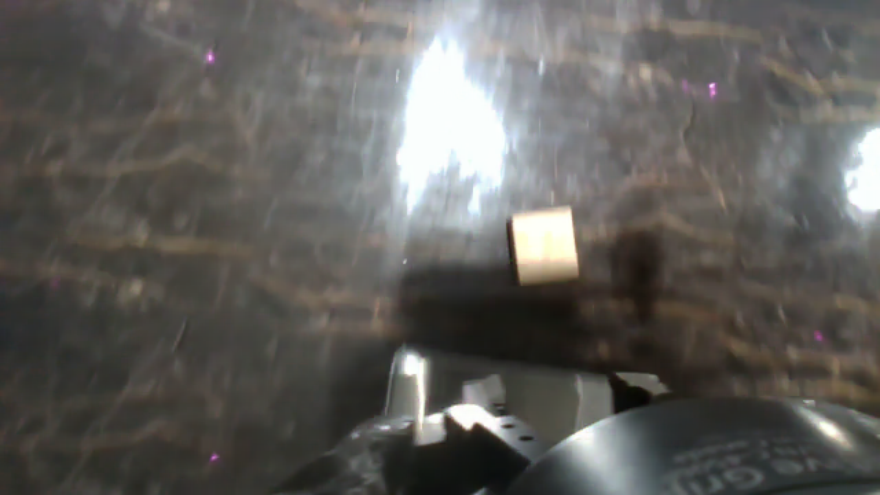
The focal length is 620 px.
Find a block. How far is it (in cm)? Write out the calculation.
Location: (545, 246)
Edge pixels: (539, 209), (547, 282)
Size in pixels = √((547 − 539)² + (282 − 209)²) = 73 px
True size ≈ 3.8 cm
Depth = focal length × true size ÷ size in pixels = 620 × 3.8 ÷ 73 = 32.3 cm
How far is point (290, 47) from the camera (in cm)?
33.1
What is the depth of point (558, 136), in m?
0.337
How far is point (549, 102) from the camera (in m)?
0.335
